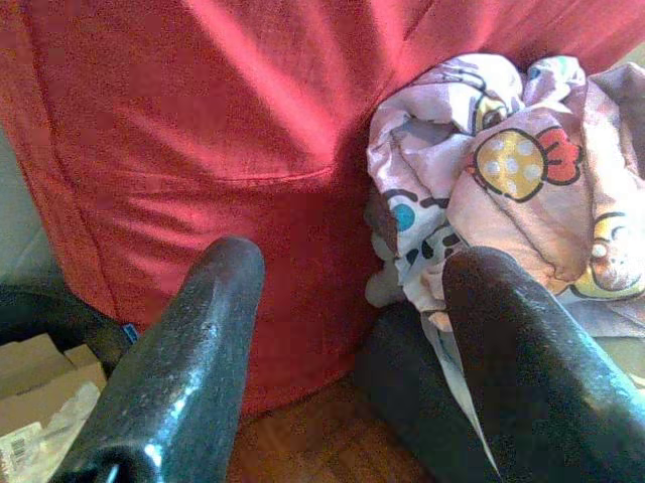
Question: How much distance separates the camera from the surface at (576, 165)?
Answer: Maybe 33.1 cm.

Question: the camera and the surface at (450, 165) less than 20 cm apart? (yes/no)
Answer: No

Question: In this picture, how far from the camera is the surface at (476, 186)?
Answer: Close to 36.3 cm.

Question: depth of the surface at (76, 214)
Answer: Looks like 31.0 cm.

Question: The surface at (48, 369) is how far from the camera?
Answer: About 47.5 cm from the camera.

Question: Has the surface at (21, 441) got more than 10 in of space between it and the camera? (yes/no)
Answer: Yes

